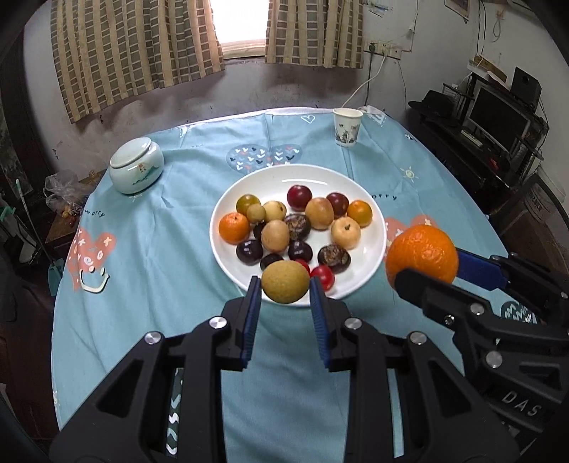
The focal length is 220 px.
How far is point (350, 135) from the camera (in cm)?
46.4
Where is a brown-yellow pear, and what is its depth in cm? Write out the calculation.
Position in the image: (285, 281)
Edges: (261, 282), (309, 282)
Apparent size = 309 - 261 = 48 px
Actual size ≈ 2.6 cm
Distance = focal length * actual size / apparent size = 220 * 2.6 / 48 = 11.9 cm
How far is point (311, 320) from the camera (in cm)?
24.9
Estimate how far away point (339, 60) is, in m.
0.74
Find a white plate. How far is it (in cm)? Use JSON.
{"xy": [362, 261], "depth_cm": 28.4}
